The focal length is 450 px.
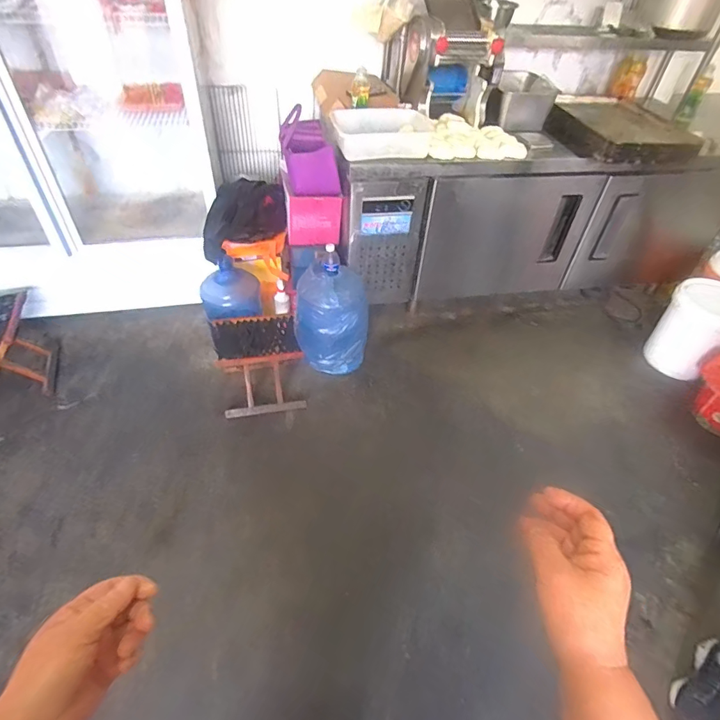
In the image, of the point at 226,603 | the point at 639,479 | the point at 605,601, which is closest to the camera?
the point at 605,601

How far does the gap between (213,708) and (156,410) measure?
101.2cm

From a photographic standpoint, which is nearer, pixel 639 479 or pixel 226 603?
pixel 226 603

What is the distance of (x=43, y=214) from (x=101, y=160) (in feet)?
2.027

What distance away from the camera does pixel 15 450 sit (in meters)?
1.537

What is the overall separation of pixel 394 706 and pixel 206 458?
3.110 feet

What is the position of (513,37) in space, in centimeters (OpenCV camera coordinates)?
(75.7, -159.6, 220.6)

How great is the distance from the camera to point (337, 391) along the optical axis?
1852 millimetres

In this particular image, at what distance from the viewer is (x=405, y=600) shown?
126.8 centimetres

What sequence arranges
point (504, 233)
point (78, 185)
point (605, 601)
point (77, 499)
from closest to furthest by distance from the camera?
1. point (605, 601)
2. point (77, 499)
3. point (504, 233)
4. point (78, 185)

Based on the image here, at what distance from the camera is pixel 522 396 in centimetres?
192.6

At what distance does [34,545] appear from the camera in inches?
53.53

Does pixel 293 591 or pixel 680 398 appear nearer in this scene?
pixel 293 591

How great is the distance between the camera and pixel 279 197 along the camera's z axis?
1.828m

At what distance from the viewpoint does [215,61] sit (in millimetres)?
1997

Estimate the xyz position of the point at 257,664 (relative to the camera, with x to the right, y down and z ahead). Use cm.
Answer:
(-27.3, 81.1, 118.8)

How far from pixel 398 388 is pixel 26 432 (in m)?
1.384

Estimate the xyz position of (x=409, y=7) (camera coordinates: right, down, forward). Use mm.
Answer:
(185, -1318, 1666)

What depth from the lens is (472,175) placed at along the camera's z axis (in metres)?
1.712

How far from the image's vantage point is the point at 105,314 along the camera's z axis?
2051 mm

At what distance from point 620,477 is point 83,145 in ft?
8.820

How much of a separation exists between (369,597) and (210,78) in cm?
223.9

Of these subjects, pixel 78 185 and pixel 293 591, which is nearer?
pixel 293 591
